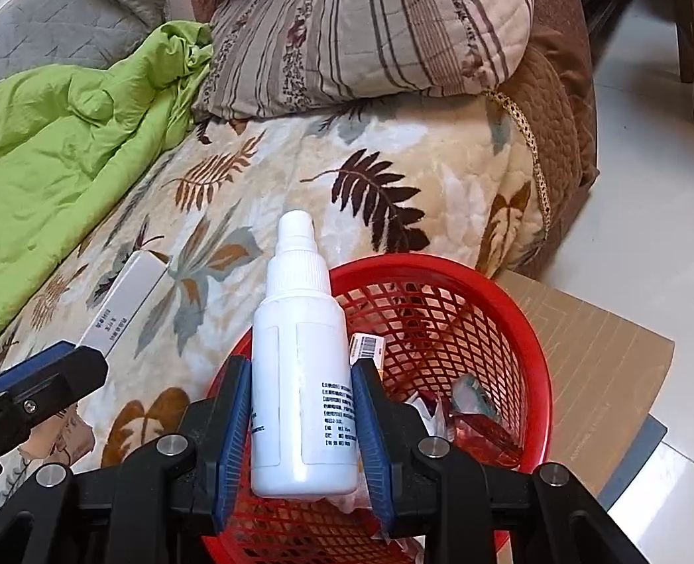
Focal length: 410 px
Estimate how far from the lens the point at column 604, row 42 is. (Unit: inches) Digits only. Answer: 37
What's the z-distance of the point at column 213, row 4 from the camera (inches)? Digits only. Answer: 30
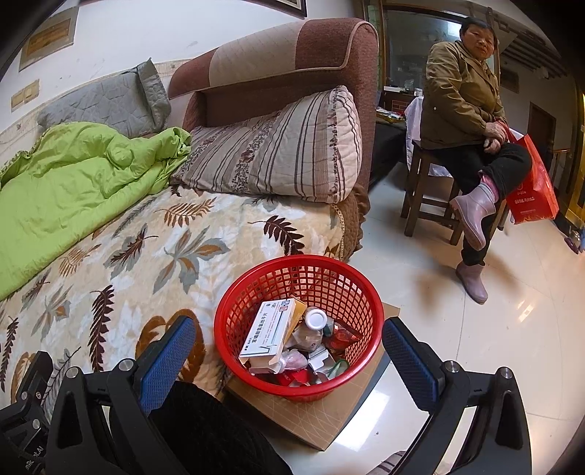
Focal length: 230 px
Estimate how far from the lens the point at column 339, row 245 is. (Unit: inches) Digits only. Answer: 21
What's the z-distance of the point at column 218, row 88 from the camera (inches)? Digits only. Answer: 27
